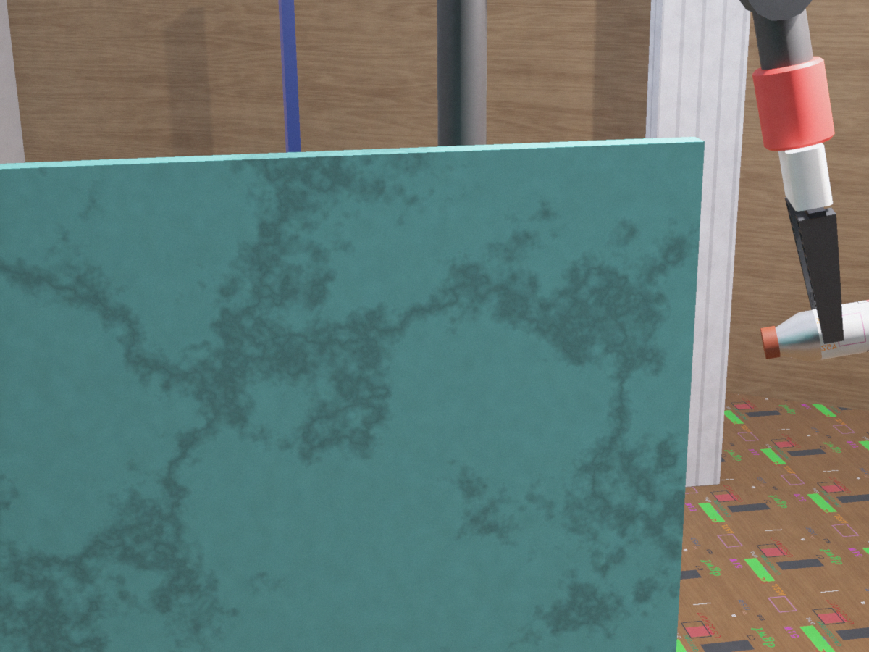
Q1. What's the extra depth of the surface at (743, 565) beyond the bottle located at (809, 337), in inches?
A1. 71.9 inches.

Q2. Is the surface at (853, 311) farther from the camera than the surface at (251, 99), or is it the other way around?
A2. The surface at (251, 99).

Q3. How much distance separates the camera from the surface at (773, 138), in inches?
A3. 42.5 inches.

Q4. distance camera the surface at (781, 101)
In inches, please.
A4. 41.8 inches.

Q5. Please determine whether the surface at (787, 645) is closer to the camera than the surface at (484, 544).
A5. Nope.

Q6. Say how far the surface at (773, 138) is from the bottle located at (809, 337). In inches, please.
A6. 7.4 inches.

